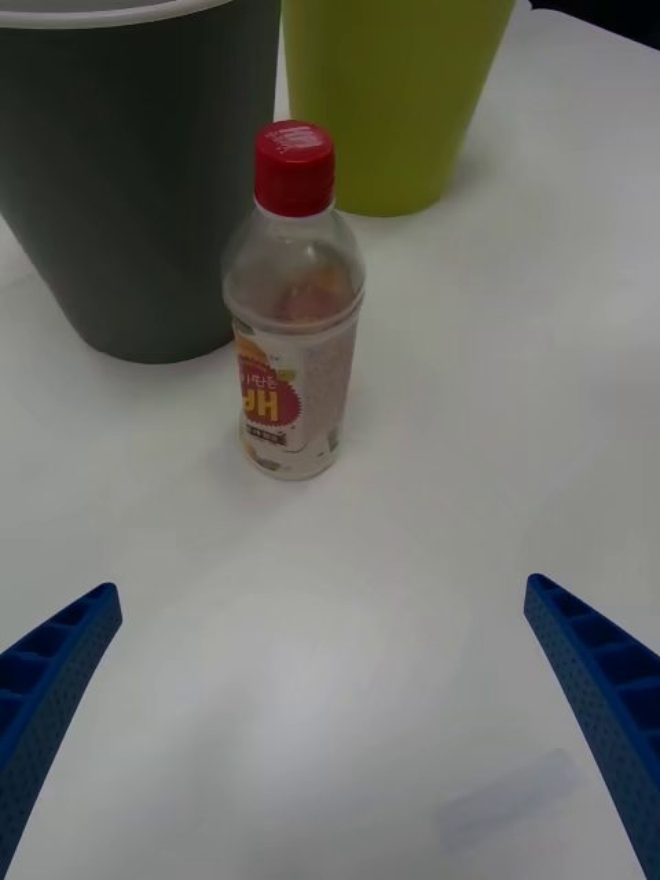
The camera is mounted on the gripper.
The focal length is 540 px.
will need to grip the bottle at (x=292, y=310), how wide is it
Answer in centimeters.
~6.2 centimeters
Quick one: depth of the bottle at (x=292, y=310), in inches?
~9.2 inches
